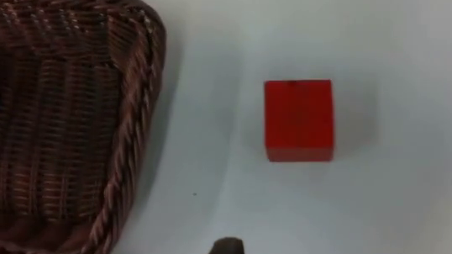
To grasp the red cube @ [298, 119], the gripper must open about 0.05 m.
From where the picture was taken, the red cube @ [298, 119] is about 0.35 m away.
